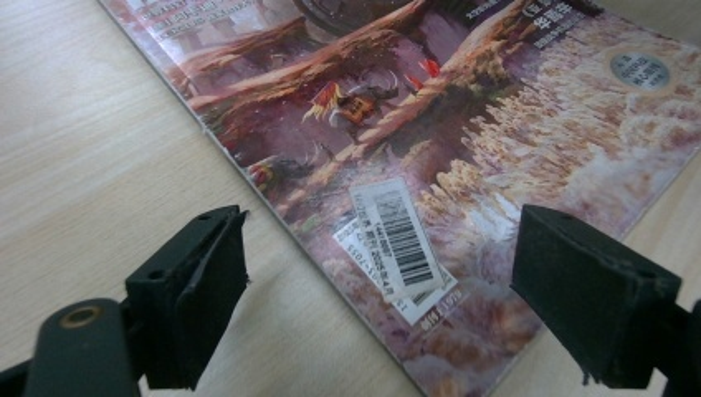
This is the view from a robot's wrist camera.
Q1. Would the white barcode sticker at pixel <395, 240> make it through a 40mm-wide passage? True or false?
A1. true

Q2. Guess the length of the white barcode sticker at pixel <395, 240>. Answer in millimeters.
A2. 38mm

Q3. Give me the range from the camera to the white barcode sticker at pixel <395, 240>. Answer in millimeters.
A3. 113mm

